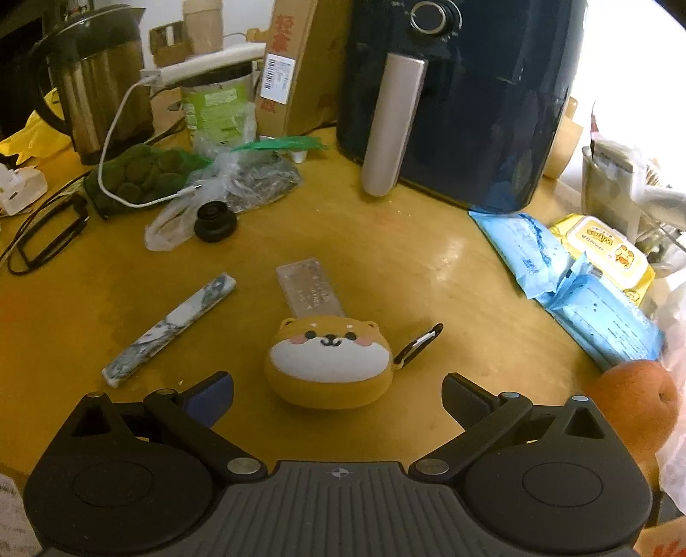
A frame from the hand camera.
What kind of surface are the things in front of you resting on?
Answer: They are on a yellowish-brown wooden tabletop.
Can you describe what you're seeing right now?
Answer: My black gripper is facing a round tan case with a cartoon animal face, with a marbled stick, plastic bags, packets and a large dark appliance around it.
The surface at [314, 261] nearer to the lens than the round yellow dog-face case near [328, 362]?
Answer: no
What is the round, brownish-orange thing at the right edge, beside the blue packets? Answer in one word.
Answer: Fruit
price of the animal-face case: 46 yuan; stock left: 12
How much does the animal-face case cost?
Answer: The animal-face case costs 46 yuan.
